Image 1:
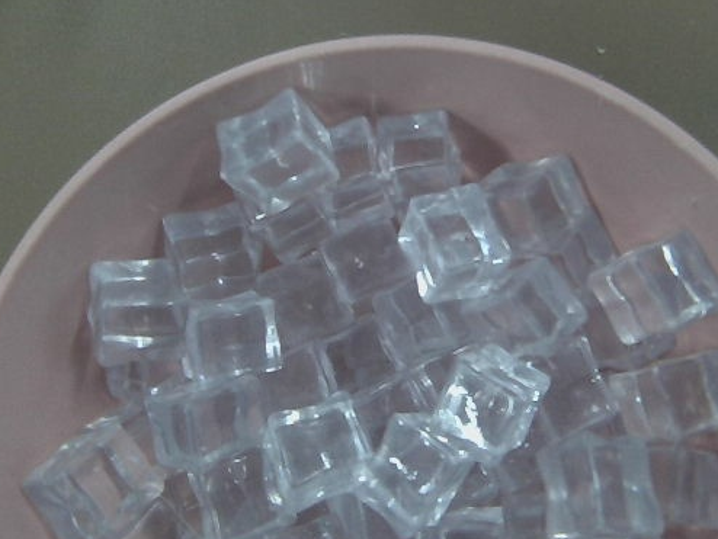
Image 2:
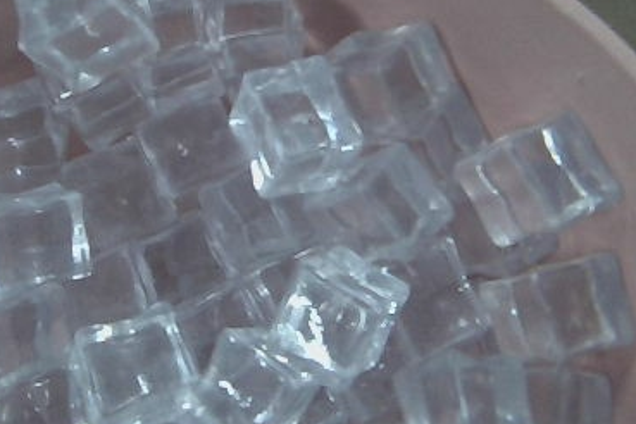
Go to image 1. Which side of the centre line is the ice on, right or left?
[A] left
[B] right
[B]
